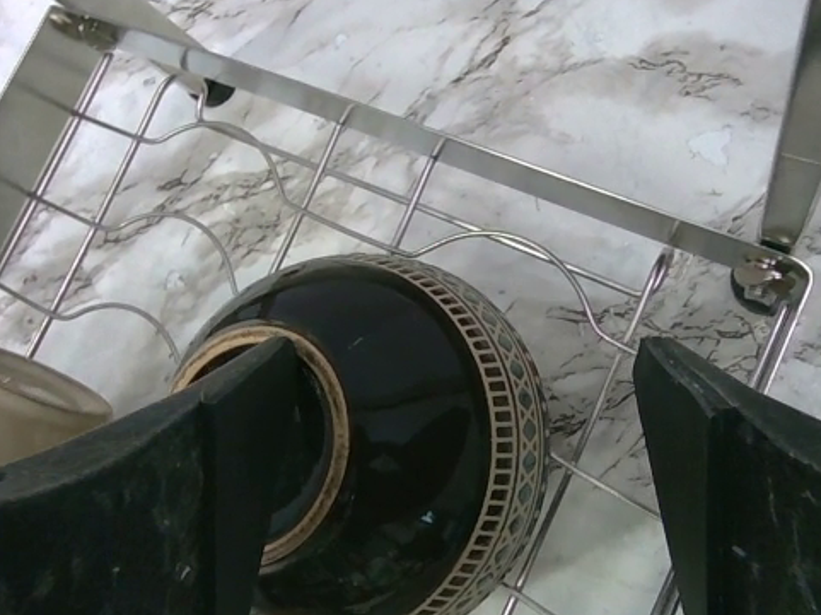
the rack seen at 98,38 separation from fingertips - 8.5 inches.
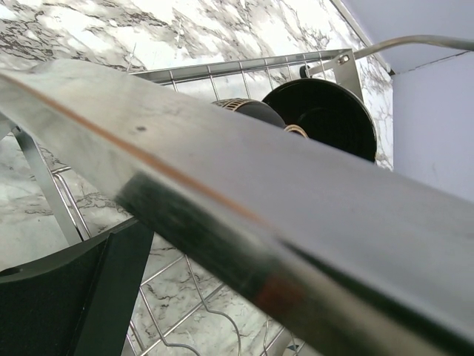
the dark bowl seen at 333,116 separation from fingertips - 6.0 inches.
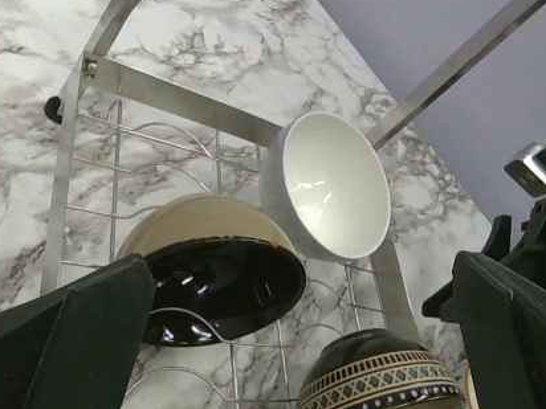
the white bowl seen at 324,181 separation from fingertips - 11.0 inches.
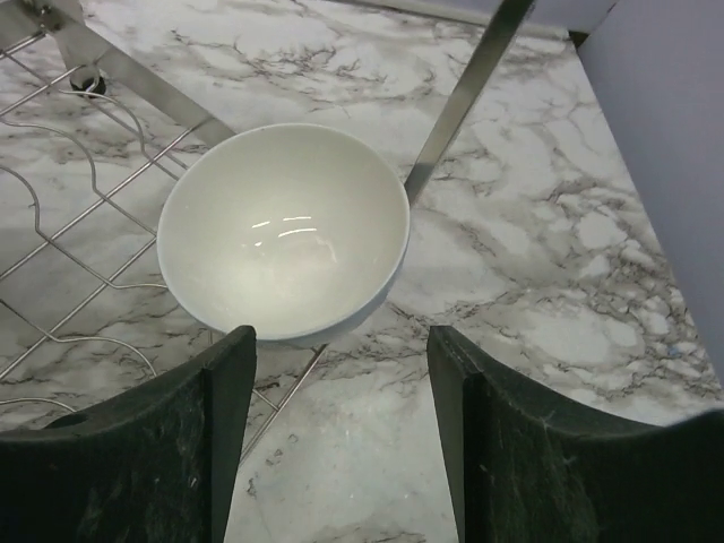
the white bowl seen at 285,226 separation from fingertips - 4.0 inches.
